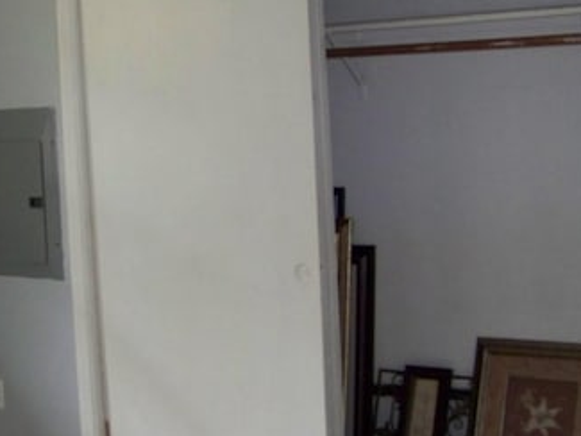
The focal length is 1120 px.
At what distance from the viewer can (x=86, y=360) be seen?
400cm

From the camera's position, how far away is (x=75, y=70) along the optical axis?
3898 mm

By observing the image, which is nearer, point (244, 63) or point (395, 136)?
point (244, 63)

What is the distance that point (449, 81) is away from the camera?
13.4 ft

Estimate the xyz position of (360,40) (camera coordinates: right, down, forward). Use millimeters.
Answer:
(264, -675, 4250)

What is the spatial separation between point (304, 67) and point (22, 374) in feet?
5.49

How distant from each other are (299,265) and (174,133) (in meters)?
0.63

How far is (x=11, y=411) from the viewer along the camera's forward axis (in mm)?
4253

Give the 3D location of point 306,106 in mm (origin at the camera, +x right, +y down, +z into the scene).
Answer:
(49, -347, 3474)

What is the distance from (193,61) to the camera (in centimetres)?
366

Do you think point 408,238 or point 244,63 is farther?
point 408,238

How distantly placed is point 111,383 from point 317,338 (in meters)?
0.88

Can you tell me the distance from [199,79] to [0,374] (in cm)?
147

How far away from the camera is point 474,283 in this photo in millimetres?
4094

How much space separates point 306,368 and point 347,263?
0.63 m

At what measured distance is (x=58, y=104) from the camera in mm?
3961

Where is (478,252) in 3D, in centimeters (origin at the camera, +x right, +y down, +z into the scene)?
(67, 12, 408)

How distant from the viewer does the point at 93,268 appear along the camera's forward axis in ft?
13.0

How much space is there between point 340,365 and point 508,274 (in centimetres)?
77

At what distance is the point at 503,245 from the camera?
404cm
